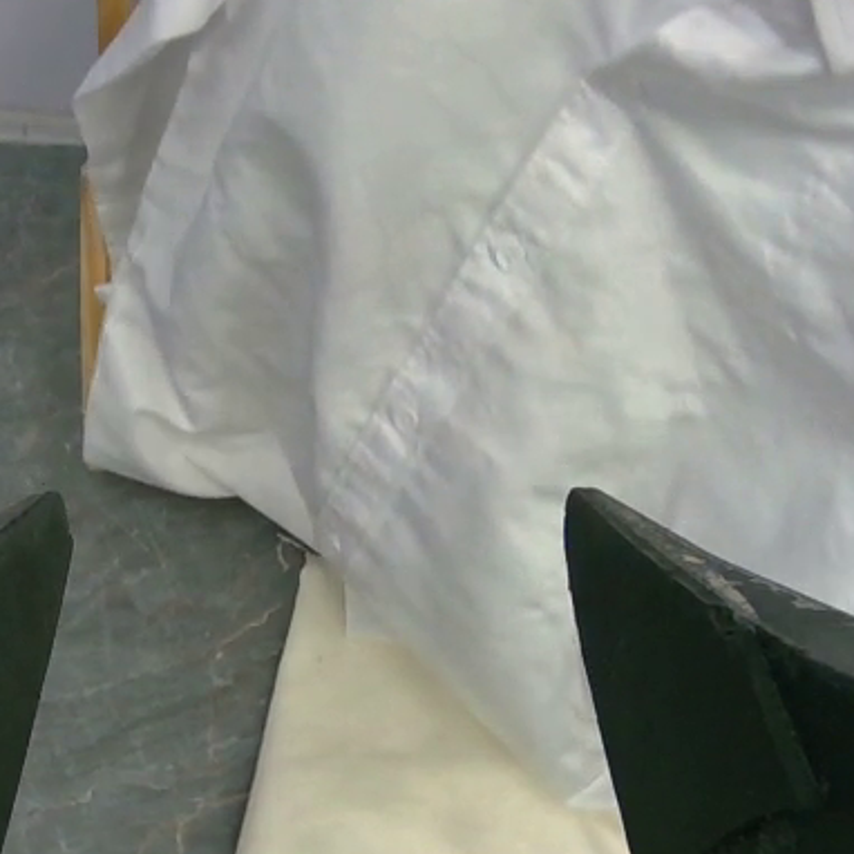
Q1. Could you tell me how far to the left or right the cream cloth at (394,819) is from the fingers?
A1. 3.9 cm right

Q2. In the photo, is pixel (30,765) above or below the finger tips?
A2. below

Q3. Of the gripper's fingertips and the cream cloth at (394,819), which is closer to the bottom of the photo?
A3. the cream cloth at (394,819)

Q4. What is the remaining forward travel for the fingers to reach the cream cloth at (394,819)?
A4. 4.0 cm

